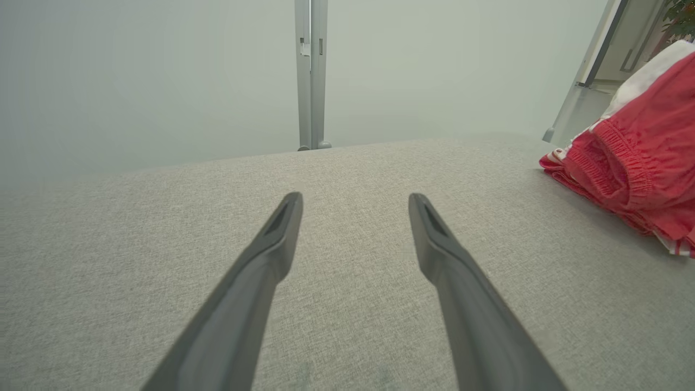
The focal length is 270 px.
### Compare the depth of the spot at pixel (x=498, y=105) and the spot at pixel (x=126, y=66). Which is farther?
the spot at pixel (x=498, y=105)

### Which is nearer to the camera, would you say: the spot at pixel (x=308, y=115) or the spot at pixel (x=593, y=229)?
the spot at pixel (x=593, y=229)

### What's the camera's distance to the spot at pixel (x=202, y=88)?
~54.8 centimetres

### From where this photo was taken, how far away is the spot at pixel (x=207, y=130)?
~60.0 centimetres

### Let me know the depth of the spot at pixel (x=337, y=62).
~63.6 centimetres

